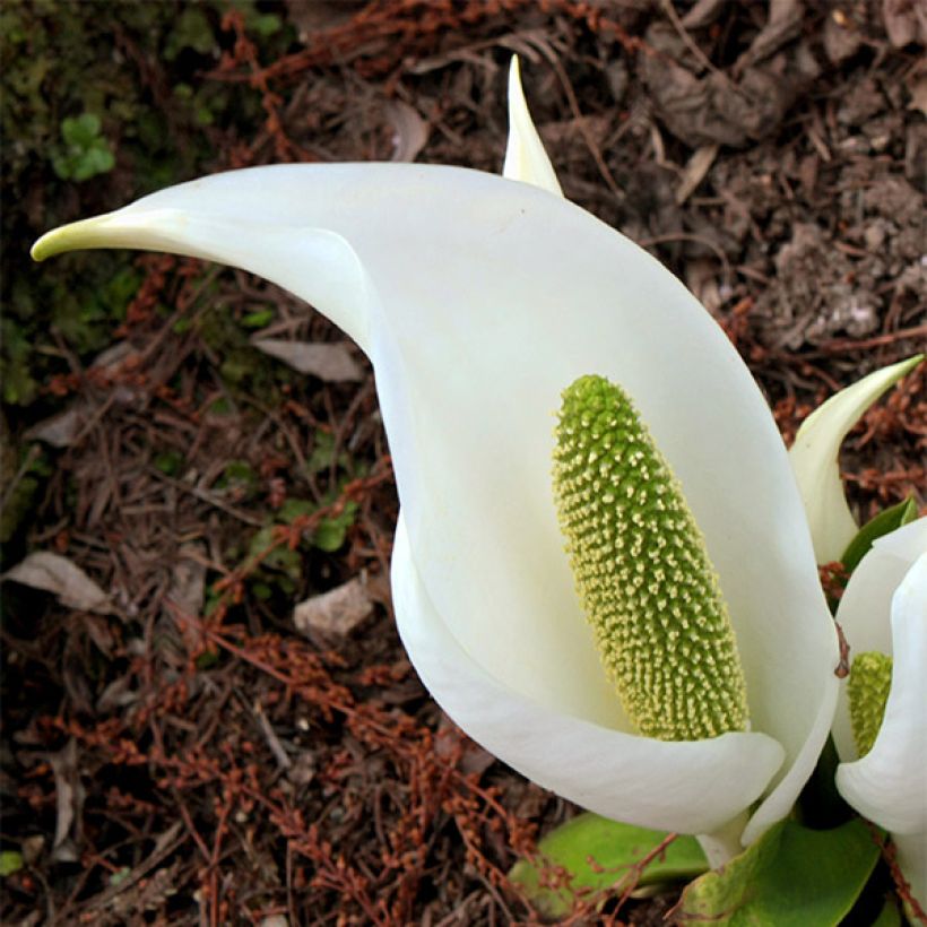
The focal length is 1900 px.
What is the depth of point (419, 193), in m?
0.329
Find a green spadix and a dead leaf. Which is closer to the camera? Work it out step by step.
Green spadix: at (642, 570), depth ≈ 33.2 cm
Dead leaf: at (66, 794), depth ≈ 46.5 cm
Depths: 33.2 < 46.5
Answer: green spadix
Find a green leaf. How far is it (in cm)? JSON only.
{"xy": [601, 861], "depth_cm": 40.0}
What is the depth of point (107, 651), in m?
0.486
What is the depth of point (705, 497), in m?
0.360
